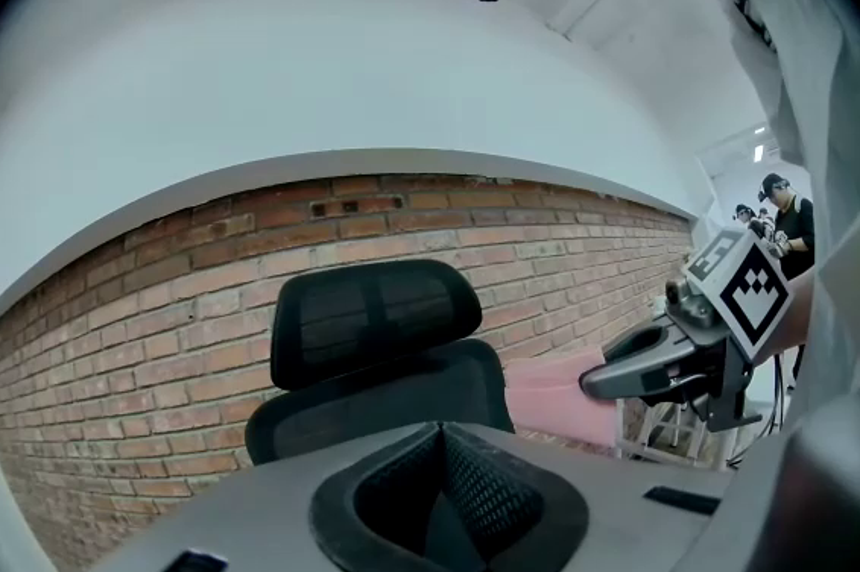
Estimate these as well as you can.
From the headrest seen at 344,319 to the dark seat seen at 371,354 it is 7.7 centimeters.
The width across the headrest seen at 344,319 works out to 17.4 centimeters.
